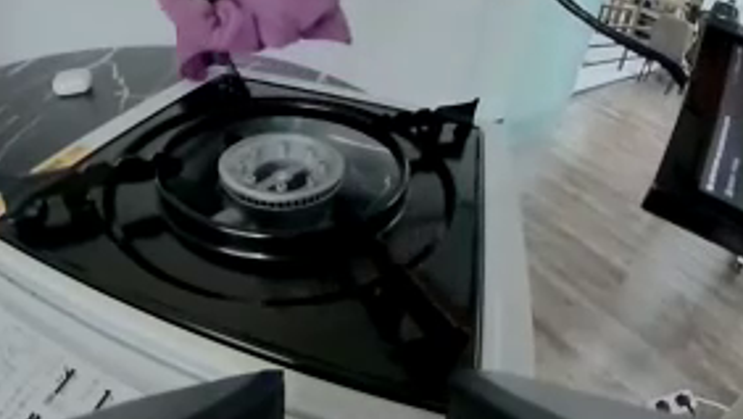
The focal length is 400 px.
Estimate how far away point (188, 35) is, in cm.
25.1
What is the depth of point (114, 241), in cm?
14.9
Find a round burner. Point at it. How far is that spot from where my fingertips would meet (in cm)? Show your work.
Where the fingertips would meet: pixel (390, 361), depth ~ 11.0 cm
Round burner: pixel (275, 172), depth ~ 21.6 cm
Forward = object depth - fingertip depth = 21.6 - 11.0 = 10.6 cm
Right of the fingertips ~ -5.7 cm
Down from the fingertips ~ -5.7 cm
Distance = sqrt(forward**2 + right**2 + down**2) = sqrt(10.6**2 + (-5.7)**2 + (-5.7)**2) = 13.3 cm
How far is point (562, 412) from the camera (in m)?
0.068
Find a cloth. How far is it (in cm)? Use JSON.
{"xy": [280, 3], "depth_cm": 25.2}
